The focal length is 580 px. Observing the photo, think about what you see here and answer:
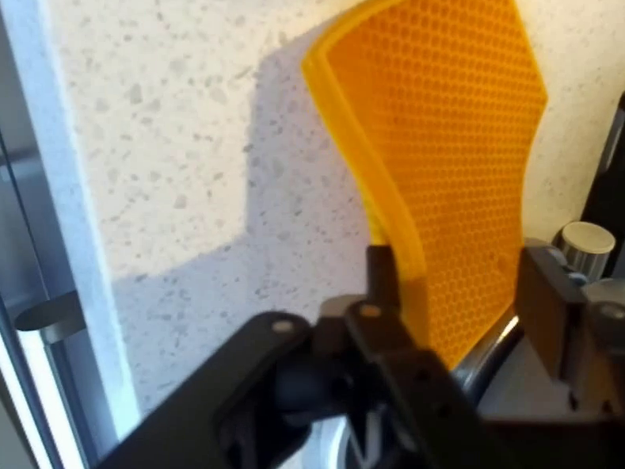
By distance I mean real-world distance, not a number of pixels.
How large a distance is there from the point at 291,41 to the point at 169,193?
5.5cm

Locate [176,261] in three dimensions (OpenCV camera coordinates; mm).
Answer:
(-40, 8, 174)

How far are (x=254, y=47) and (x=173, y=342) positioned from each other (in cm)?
9.4

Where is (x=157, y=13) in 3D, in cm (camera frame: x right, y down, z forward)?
(-3.6, -5.2, 13.9)

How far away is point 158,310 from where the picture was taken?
177 mm

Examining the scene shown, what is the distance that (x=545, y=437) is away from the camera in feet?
0.296

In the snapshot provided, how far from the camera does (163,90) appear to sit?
0.486ft

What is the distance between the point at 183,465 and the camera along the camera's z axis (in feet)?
0.281

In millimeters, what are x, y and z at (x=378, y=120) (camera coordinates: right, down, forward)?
(22, -37, 189)

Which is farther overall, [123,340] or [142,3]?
[123,340]

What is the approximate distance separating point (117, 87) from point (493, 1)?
0.468 ft

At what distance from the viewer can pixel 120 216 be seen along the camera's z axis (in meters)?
0.156

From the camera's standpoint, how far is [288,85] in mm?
173

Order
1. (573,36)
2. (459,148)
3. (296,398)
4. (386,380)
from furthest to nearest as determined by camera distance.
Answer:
1. (573,36)
2. (459,148)
3. (296,398)
4. (386,380)

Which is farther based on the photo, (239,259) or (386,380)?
(239,259)

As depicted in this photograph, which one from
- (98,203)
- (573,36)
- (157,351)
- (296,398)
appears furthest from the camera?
(573,36)

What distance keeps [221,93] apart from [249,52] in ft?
0.044

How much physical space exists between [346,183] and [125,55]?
91 mm

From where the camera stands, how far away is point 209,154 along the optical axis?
6.49 inches

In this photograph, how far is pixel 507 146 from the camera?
245 millimetres

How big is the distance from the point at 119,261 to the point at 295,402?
0.071 metres

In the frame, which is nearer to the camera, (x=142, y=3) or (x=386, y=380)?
(x=386, y=380)

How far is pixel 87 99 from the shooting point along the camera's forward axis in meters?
0.137
